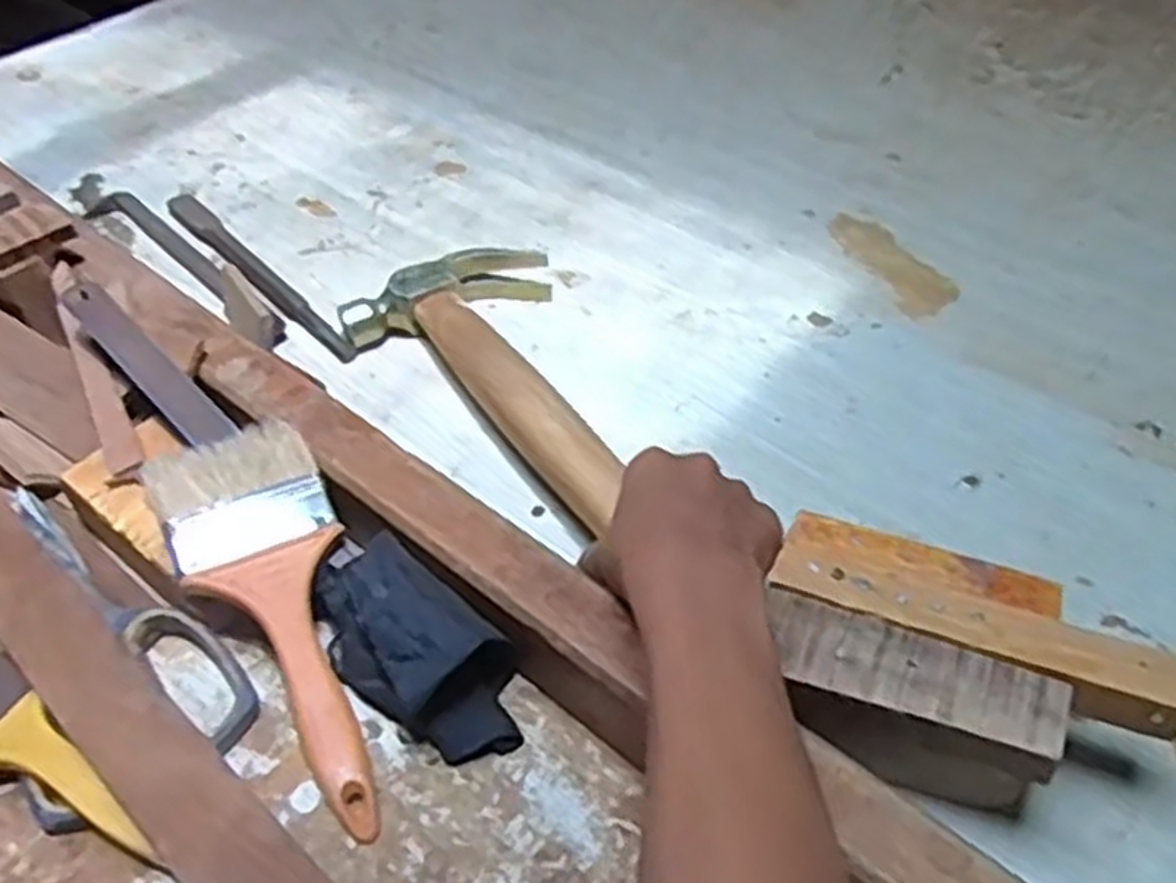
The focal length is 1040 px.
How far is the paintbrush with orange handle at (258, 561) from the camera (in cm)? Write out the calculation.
Edge pixels: (217, 440), (373, 843)
Physical size ≈ 18.2 cm
Size in the image = √((373 − 217)² + (843 − 440)²) = 432 px
Depth = focal length × physical size / size in the image = 1040 × 18.2 / 432 = 43.8 cm
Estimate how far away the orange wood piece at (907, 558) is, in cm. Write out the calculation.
Edge pixels: (790, 528), (1062, 598)
Physical size ≈ 11.1 cm
Size in the image = √((1062 − 790)² + (598 − 528)²) = 281 px
Depth = focal length × physical size / size in the image = 1040 × 11.1 / 281 = 41.1 cm
